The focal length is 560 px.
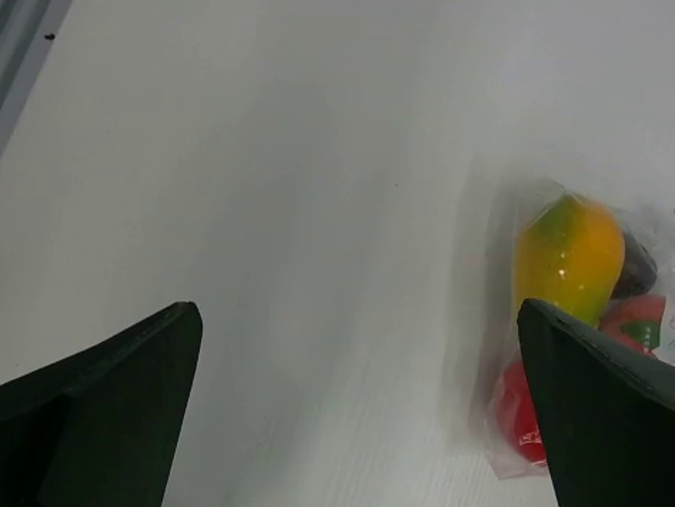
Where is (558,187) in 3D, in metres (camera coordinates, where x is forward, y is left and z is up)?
(0.434, -0.175, 0.052)

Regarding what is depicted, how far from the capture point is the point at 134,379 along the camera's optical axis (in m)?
0.110

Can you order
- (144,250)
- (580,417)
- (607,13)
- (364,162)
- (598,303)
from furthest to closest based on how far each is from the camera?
(607,13), (364,162), (144,250), (598,303), (580,417)

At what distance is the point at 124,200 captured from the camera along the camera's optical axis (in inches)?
15.32

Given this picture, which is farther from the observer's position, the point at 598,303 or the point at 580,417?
the point at 598,303

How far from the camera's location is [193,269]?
1.276 feet

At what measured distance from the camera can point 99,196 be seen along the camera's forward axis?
387 mm

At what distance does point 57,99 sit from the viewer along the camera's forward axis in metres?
0.393

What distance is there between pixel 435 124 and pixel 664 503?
376 mm

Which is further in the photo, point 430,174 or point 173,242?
point 430,174

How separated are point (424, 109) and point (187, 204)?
0.192 meters

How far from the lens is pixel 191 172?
398 mm

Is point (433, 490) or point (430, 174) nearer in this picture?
point (433, 490)

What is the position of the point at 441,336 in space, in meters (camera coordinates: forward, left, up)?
(0.404, -0.076, -0.060)

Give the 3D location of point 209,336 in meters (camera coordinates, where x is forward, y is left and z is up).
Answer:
(0.384, 0.087, -0.056)

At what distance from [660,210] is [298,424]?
0.329 m

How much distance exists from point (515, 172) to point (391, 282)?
5.24 inches

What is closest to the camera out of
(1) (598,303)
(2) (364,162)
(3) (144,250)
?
(1) (598,303)

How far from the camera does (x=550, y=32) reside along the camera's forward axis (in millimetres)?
453

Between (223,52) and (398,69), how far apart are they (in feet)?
0.439

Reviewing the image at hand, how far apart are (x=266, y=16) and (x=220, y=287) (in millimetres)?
209

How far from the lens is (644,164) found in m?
0.447

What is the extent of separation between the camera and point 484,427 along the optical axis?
399 mm
